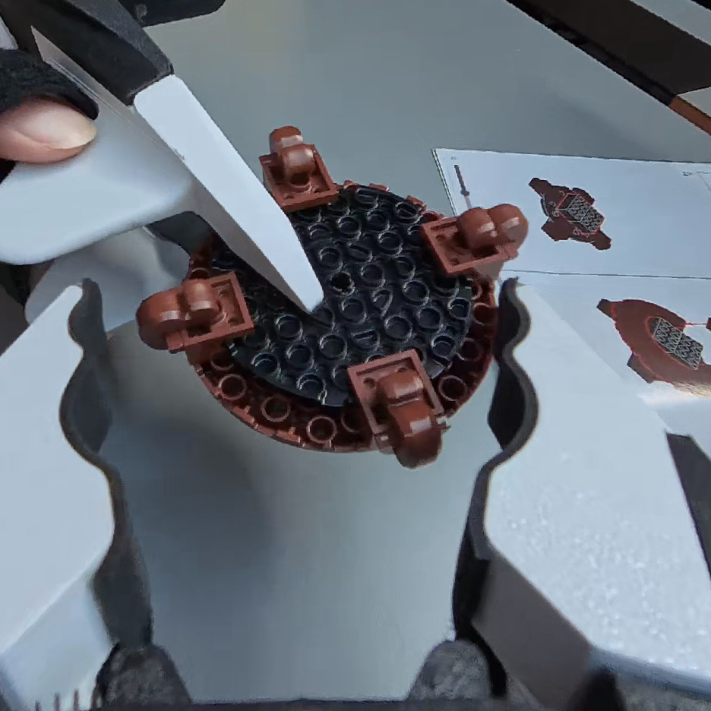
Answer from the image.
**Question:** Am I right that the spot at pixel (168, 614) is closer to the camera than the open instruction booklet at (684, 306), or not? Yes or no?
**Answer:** yes

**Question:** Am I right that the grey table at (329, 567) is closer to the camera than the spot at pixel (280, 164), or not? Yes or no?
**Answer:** no

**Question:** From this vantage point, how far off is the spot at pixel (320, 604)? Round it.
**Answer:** approximately 18 centimeters

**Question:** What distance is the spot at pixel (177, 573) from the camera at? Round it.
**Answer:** approximately 18 centimeters

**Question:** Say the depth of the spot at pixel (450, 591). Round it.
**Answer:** approximately 19 centimeters

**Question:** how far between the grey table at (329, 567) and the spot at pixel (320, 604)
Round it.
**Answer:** approximately 1 centimeter

